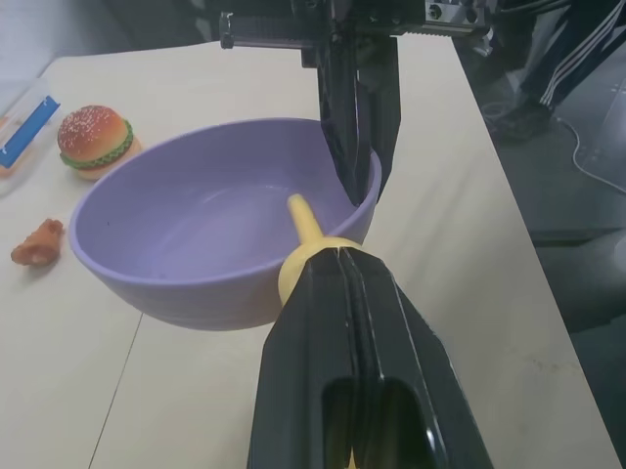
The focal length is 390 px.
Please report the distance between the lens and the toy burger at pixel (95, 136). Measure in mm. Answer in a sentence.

In camera coordinates, the toy burger at pixel (95, 136) has a depth of 439 millimetres.

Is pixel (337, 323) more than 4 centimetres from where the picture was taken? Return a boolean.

true

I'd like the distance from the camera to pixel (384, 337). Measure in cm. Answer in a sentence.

Seen from the camera, pixel (384, 337) lies at a depth of 6.2 centimetres.

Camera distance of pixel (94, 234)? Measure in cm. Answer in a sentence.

The distance between the lens and pixel (94, 234) is 16.3 centimetres.

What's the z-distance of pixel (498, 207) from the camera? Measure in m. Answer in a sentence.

Pixel (498, 207) lies at roughly 0.372 metres from the camera.

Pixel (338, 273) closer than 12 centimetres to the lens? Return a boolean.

true

